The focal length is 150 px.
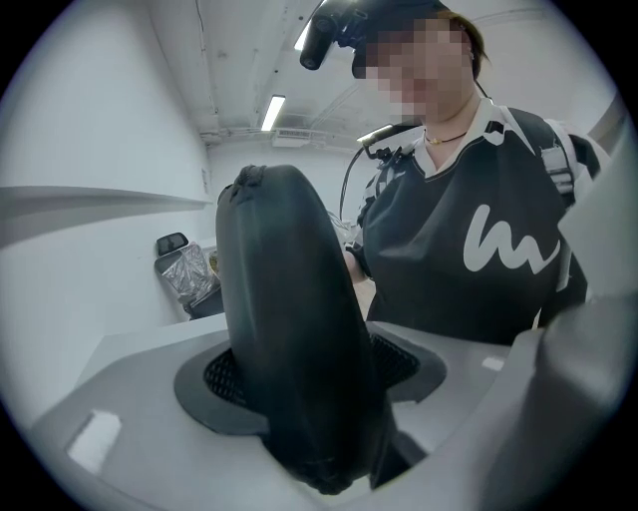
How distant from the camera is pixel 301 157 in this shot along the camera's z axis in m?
3.594

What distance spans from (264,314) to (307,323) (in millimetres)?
21

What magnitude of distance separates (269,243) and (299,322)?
4.1 cm

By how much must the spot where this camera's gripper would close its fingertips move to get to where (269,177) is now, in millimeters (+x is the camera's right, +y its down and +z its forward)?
(-36, -97, -31)

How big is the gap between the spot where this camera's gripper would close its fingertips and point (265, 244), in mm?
77

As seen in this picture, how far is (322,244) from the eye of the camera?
0.255 ft

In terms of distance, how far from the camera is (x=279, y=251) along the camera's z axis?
0.232 ft

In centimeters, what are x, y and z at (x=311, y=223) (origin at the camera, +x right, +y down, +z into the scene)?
(-0.3, -1.6, 7.8)

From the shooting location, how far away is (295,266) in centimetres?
7.0

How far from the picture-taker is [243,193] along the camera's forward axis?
77 millimetres

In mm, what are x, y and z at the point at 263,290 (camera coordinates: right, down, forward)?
(-26, 18, 68)

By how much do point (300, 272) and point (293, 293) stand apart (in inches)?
0.41

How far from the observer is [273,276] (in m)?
0.069

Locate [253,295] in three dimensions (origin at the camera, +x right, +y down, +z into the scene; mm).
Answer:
(-31, 21, 68)

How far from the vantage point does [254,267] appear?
7.0 centimetres

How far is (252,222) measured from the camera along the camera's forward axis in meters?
0.073

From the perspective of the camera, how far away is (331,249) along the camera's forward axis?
0.261 feet

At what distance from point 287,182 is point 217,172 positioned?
441.1cm

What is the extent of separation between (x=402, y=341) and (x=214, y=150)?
4.712 metres
